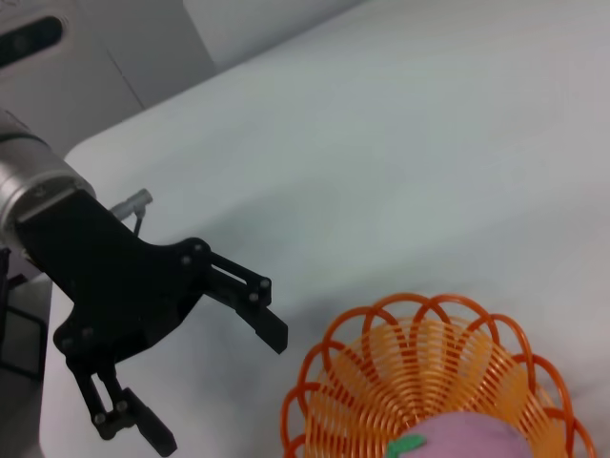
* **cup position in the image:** not in this picture
* **basket visible:** true
